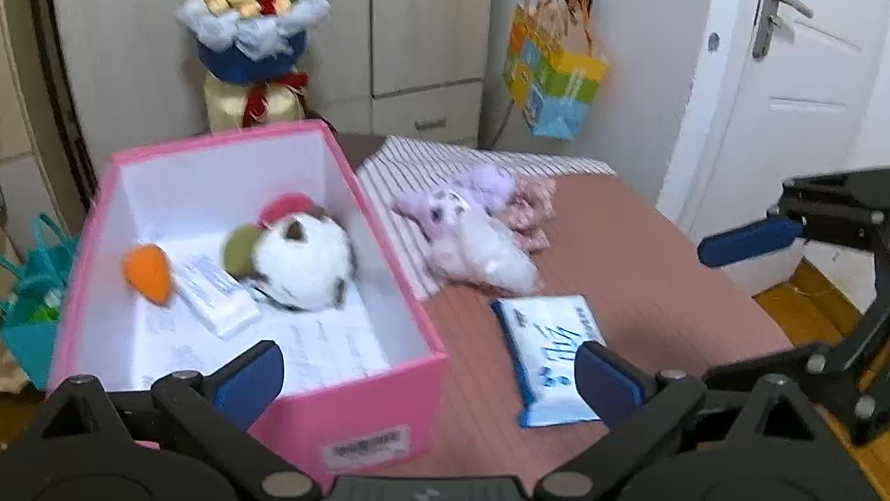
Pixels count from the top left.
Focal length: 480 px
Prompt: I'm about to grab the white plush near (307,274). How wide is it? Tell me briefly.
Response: 0.080 m

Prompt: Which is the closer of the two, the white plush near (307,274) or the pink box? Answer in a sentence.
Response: That would be the white plush.

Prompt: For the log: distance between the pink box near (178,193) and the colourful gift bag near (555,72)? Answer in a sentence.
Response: My estimate is 0.713 m.

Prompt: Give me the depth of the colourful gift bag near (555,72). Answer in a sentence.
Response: It's roughly 0.857 m from the lens.

